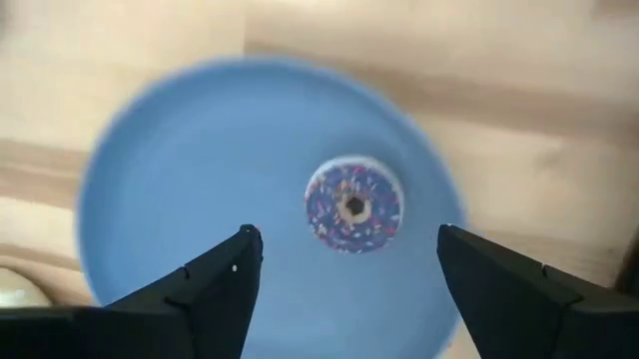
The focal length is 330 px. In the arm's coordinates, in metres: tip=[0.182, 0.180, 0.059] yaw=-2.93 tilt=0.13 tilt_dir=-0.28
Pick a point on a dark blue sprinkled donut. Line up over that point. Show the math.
Dark blue sprinkled donut: at (353, 189)
Going straight down, the gripper lands at: (354, 188)
Gap right in the image ≈ 0.000 m
Gap up in the image ≈ 0.000 m
Image right, in the arm's axes = (cos(yaw), sin(yaw)) = (cos(-2.93), sin(-2.93)) = (-0.978, -0.210)
Image up, in the arm's axes = (-sin(yaw), cos(yaw)) = (0.210, -0.978)
Move = gap right × image right + gap up × image up = 0.000 × (-0.978, -0.210) + 0.000 × (0.210, -0.978) = (0.000, 0.000) m
Target = tip + move = (0.182, 0.180) + (0.000, 0.000) = (0.182, 0.180) m
Distance to move = √(0.000² + 0.000²) = 0.000 m
Lined up to begin with (within 0.02 m)? 0.000 < 0.02, so yes
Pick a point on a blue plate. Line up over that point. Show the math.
Blue plate: at (214, 149)
Going straight down, the gripper lands at: (354, 188)
Gap right in the image ≈ -0.073 m
Gap up in the image ≈ 0.017 m
Image right, in the arm's axes = (cos(yaw), sin(yaw)) = (cos(-2.93), sin(-2.93)) = (-0.978, -0.210)
Image up, in the arm's axes = (-sin(yaw), cos(yaw)) = (0.210, -0.978)
Move = gap right × image right + gap up × image up = -0.073 × (-0.978, -0.210) + 0.017 × (0.210, -0.978) = (0.075, -0.001) m
Target = tip + move = (0.182, 0.180) + (0.075, -0.001) = (0.257, 0.179) m
Distance to move = √(0.075² + (-0.001)²) = 0.075 m
Lined up to begin with (within 0.02 m)? 0.075 ≥ 0.02, so no
